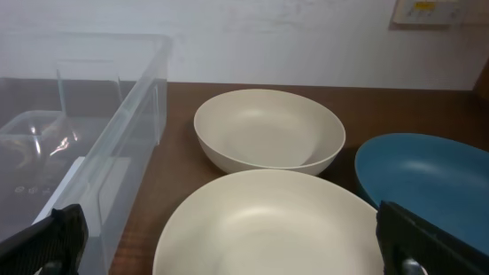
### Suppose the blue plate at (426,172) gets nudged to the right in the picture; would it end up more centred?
no

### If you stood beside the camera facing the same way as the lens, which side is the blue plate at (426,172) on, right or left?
right

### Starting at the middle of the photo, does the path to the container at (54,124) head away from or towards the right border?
away from

